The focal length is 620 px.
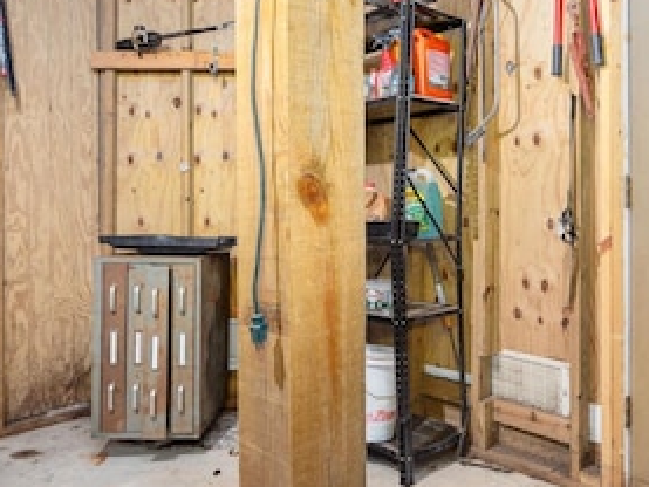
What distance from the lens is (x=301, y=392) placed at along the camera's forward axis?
1.25 meters

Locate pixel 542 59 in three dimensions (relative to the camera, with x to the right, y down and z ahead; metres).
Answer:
(0.86, -0.72, 2.32)

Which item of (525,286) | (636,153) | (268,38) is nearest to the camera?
(268,38)

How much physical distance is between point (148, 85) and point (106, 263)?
3.42ft

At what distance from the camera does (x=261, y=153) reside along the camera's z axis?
1.25 meters

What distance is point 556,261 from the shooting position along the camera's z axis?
2.32 meters

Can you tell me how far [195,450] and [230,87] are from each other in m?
1.74

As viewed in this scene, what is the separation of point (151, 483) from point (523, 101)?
2023 mm

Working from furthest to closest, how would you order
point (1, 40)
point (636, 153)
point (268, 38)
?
point (1, 40) → point (636, 153) → point (268, 38)

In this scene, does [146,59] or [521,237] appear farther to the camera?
[146,59]

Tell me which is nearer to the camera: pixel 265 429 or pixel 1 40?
pixel 265 429

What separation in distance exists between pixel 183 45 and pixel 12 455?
202 centimetres

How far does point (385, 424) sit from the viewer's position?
246 centimetres

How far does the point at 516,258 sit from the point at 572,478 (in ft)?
2.73

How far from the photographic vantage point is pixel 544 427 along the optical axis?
2374 mm

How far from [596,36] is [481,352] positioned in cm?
129

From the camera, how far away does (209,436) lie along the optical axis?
2.86m

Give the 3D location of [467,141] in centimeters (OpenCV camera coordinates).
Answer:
(61, -43, 252)

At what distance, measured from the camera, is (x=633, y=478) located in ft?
6.64

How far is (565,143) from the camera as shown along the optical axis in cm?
225

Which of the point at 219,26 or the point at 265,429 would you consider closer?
the point at 265,429

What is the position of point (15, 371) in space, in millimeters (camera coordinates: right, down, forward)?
(-1392, 572, 3089)

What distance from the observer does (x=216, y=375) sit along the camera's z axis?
2979 millimetres
